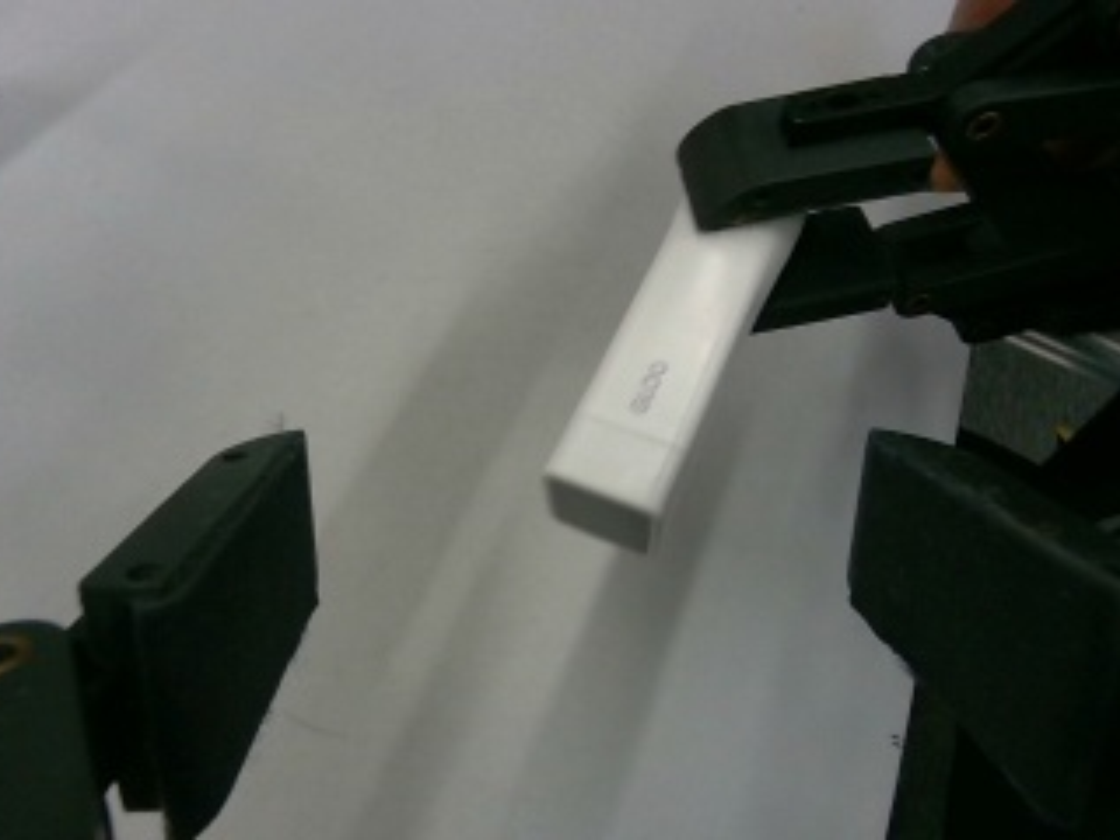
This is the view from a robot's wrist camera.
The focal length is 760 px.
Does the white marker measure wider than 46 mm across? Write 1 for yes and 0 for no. 0
